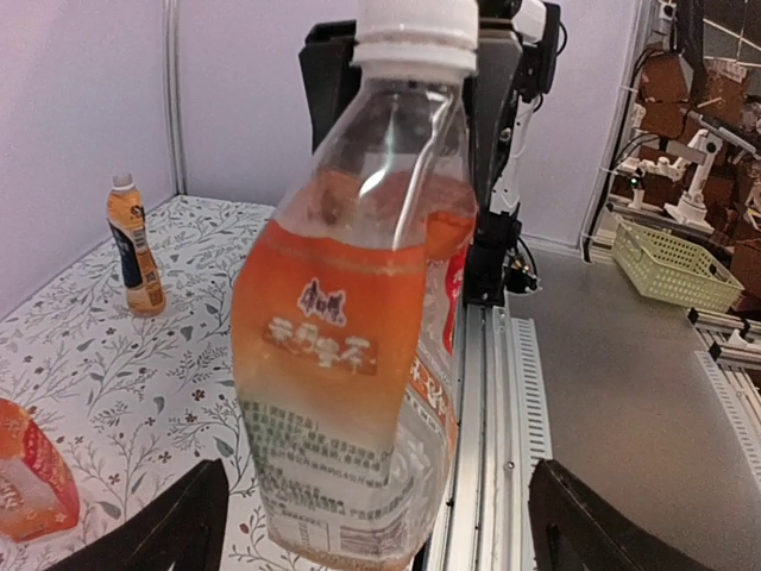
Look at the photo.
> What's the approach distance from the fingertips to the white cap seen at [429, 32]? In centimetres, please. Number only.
3.4
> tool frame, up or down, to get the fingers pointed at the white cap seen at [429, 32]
up
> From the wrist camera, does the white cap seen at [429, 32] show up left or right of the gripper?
right
